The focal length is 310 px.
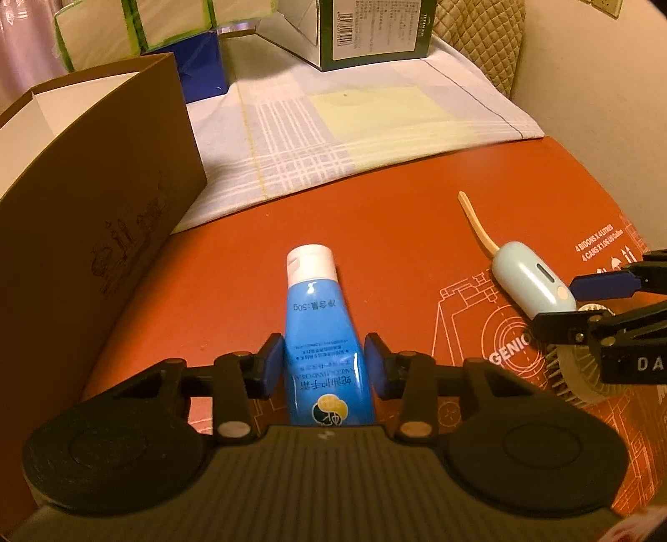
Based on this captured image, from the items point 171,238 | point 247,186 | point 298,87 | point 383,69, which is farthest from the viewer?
point 383,69

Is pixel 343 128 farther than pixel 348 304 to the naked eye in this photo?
Yes

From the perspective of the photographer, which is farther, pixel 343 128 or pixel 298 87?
pixel 298 87

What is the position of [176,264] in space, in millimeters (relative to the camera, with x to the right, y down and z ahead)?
(-104, -1, 200)

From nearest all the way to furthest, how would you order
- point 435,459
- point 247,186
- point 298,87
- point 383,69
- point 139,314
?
point 435,459
point 139,314
point 247,186
point 298,87
point 383,69

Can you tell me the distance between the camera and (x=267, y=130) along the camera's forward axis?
0.911ft

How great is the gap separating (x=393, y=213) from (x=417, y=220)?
0.062ft

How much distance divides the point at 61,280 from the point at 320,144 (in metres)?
0.229

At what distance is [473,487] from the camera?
0.041 metres

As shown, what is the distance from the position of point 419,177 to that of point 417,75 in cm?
23.2

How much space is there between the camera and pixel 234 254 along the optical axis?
0.205m

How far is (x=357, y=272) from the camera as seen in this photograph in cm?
19.7

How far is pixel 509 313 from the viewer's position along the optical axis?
17.9 cm

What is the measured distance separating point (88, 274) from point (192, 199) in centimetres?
10.8

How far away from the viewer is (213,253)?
0.673ft

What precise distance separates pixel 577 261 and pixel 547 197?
0.074 meters

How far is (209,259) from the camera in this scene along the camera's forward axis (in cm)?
20.2

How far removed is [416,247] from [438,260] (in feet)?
0.058

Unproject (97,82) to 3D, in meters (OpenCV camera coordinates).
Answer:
(-0.186, -0.148, 0.167)

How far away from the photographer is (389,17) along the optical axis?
325mm

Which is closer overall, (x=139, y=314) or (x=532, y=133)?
(x=139, y=314)

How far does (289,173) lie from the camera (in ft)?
0.784

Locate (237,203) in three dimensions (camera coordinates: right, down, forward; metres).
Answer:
(-0.067, -0.046, 0.225)
